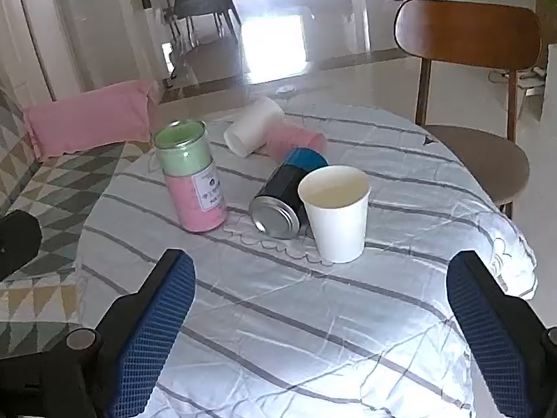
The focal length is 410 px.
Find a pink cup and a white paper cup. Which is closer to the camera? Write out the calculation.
Pink cup: pixel (283, 135), depth ≈ 58.7 cm
White paper cup: pixel (334, 195), depth ≈ 39.8 cm
Compare the depths: 39.8 < 58.7
Closer to the camera: white paper cup
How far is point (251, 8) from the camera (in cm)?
493.0
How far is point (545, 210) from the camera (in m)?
1.397
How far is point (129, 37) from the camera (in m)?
2.578
